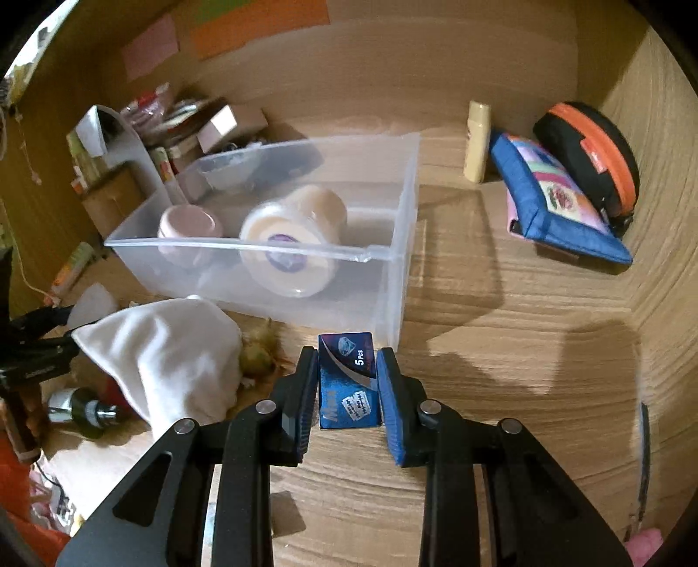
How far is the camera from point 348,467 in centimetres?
11.7

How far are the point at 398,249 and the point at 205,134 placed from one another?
33.4cm

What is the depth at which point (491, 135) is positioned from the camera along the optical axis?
256 millimetres

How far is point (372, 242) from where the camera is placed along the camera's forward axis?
0.229 m

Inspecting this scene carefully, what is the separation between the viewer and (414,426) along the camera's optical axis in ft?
0.225

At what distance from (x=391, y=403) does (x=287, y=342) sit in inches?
4.24

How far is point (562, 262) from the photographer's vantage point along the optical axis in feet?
0.617

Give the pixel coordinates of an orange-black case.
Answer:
(593, 153)

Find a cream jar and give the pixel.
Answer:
(292, 236)

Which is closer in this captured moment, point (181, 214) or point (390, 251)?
point (390, 251)

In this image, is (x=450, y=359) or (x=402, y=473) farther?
(x=450, y=359)

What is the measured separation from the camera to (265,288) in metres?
0.155

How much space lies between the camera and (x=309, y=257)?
118 millimetres

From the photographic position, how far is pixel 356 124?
1.015ft

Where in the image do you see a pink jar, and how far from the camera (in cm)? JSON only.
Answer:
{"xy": [188, 227], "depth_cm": 20.6}

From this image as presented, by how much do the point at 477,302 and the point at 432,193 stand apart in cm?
15.5

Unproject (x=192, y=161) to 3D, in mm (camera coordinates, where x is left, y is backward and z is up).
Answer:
(213, -303, 180)

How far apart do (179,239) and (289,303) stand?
80mm

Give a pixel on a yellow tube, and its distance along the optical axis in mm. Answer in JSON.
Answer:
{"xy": [478, 140], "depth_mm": 243}

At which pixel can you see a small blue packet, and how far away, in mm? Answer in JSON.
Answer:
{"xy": [348, 386], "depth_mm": 105}

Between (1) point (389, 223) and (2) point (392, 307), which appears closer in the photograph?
(2) point (392, 307)

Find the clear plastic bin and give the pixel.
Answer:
(393, 271)

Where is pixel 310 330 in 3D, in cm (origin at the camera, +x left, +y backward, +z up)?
(2.3, -17.8, -2.7)
